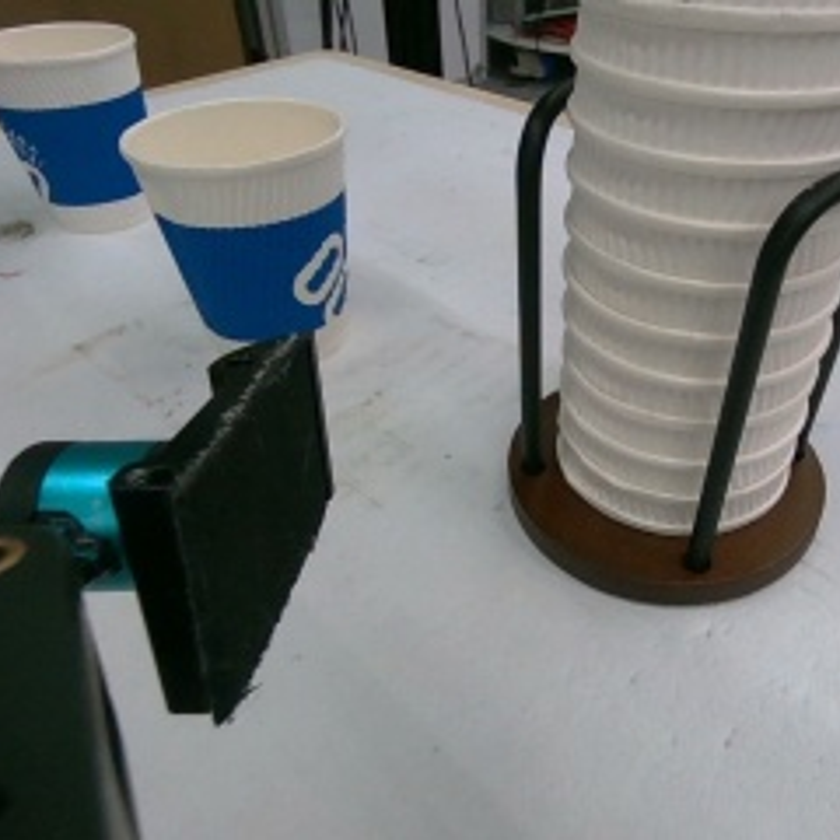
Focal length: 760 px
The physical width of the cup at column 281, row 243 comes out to 6.5 cm.
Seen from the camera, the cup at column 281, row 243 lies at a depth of 27.7 cm.
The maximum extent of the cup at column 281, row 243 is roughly 9.8 cm.
